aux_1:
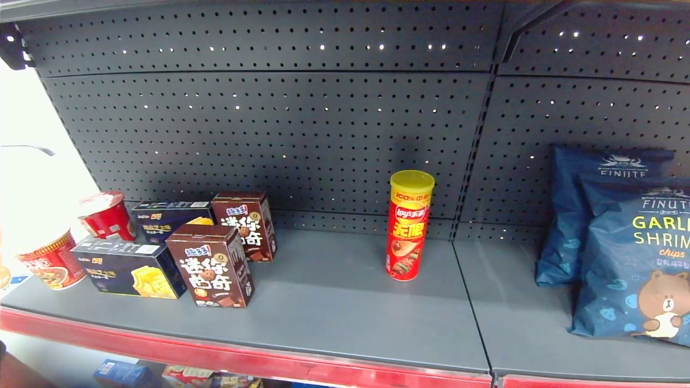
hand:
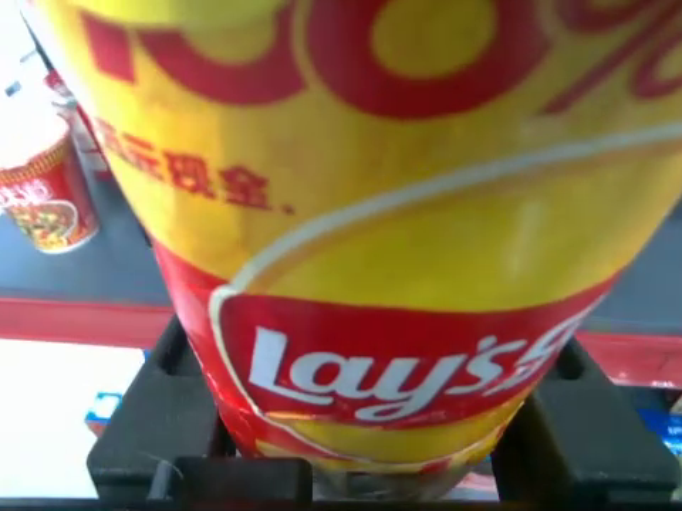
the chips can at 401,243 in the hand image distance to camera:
4.3 cm
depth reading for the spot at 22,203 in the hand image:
37.3 cm
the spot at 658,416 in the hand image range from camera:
61.2 cm
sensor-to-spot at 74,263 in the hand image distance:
40.9 cm
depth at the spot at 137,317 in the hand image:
38.0 cm
